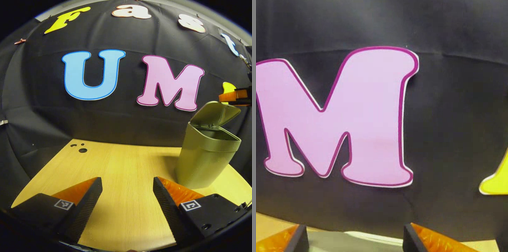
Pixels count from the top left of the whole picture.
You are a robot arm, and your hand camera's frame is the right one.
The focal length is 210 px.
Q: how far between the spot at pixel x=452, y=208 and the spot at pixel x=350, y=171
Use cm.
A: 25.6 cm
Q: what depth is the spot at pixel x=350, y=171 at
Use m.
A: 0.393 m
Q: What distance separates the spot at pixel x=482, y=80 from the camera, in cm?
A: 29.6 cm
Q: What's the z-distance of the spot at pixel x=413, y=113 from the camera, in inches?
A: 13.2 in
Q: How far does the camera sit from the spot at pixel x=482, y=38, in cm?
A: 26.9 cm
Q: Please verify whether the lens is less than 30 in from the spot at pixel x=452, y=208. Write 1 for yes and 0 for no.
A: 1
